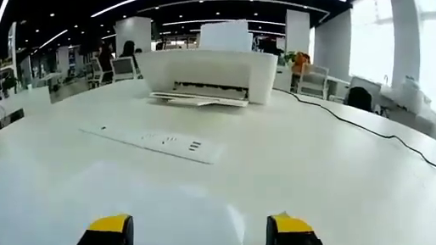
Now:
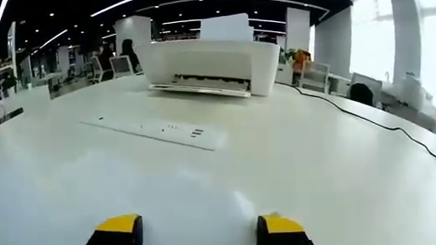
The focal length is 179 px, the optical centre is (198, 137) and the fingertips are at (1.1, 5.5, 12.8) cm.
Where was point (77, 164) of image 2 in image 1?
[76, 174]
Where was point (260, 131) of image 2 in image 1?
[256, 144]
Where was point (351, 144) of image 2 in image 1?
[348, 153]
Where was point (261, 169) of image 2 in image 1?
[255, 182]
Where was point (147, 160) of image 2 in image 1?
[148, 173]
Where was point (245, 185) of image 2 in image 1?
[239, 198]
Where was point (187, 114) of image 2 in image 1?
[186, 125]
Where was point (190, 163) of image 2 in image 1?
[189, 176]
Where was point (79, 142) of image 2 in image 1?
[79, 152]
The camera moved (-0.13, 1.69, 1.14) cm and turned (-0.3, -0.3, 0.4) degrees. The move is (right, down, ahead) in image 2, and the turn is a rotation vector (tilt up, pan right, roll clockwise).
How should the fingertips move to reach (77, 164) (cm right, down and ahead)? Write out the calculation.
Same point in image 1: (76, 174)
Lens distortion: too large to triangulate
Estimated depth ≈ 17.9 cm
Right of the camera ≈ -14.7 cm
Down from the camera ≈ 3.3 cm
Offset = (right, down, depth) - fingertips = (-14.7, 3.3, 17.9) - (1.1, 5.5, 12.8) = (-15.8, -2.2, 5.1) cm
Between the fingers? no
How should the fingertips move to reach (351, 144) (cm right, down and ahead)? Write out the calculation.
Same point in image 1: (348, 153)
Lens distortion: too large to triangulate
Estimated depth ≈ 21.8 cm
Right of the camera ≈ 25.5 cm
Down from the camera ≈ 1.2 cm
Offset = (right, down, depth) - fingertips = (25.5, 1.2, 21.8) - (1.1, 5.5, 12.8) = (24.4, -4.3, 9.0) cm
Between the fingers? no
